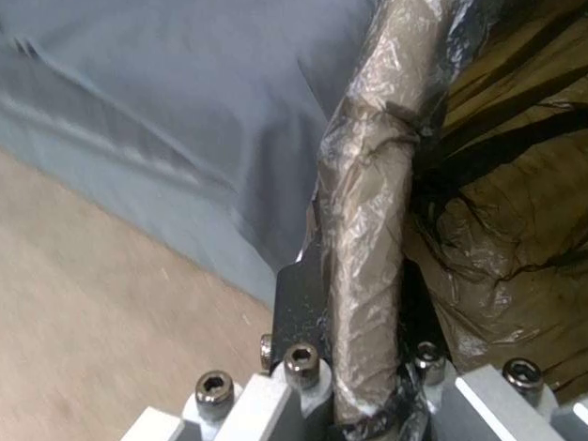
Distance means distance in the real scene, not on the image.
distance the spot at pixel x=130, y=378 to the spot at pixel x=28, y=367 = 179 millimeters
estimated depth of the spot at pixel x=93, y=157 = 747 millimeters
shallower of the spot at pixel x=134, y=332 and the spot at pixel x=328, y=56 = the spot at pixel x=328, y=56
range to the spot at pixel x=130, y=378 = 621 millimeters
